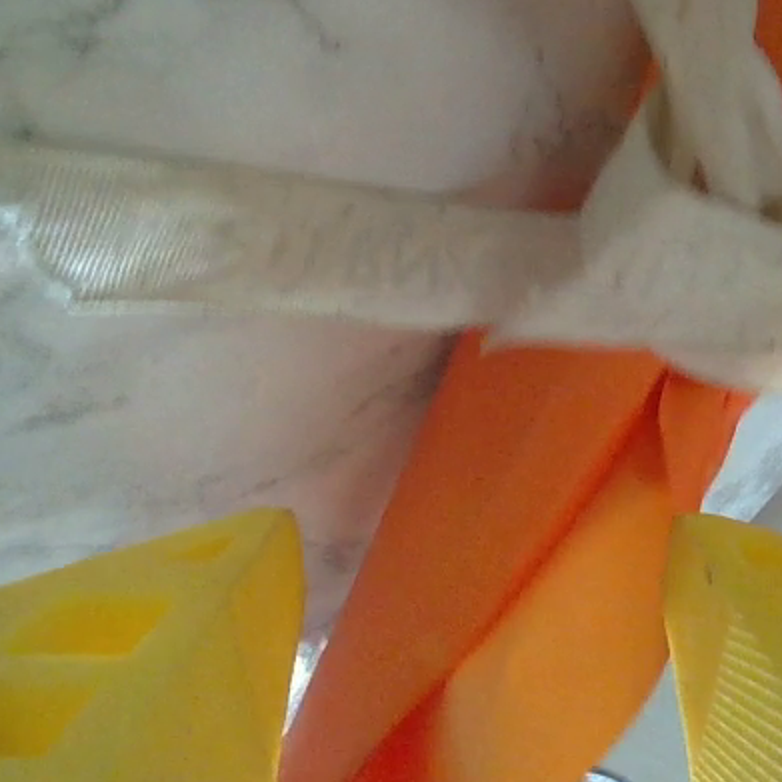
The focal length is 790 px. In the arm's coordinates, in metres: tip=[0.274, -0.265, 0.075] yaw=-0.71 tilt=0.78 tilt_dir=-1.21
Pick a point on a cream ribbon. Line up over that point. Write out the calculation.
Cream ribbon: at (717, 253)
Going straight down, the gripper lands at: (239, 269)
Offset right in the image ≈ 0.052 m
Offset up in the image ≈ 0.012 m
Image right, in the arm's axes = (cos(yaw), sin(yaw)) = (cos(-0.71), sin(-0.71)) = (0.758, -0.652)
Image up, in the arm's axes = (-sin(yaw), cos(yaw)) = (0.652, 0.758)
Move = offset right × image right + offset up × image up = 0.052 × (0.758, -0.652) + 0.012 × (0.652, 0.758) = (0.047, -0.025) m
New position = tip + move = (0.274, -0.265) + (0.047, -0.025) = (0.321, -0.290) m
Distance to move = √(0.047² + (-0.025)²) = 0.053 m
Lined up before the move (within 0.02 m)? 0.053 ≥ 0.02, so no
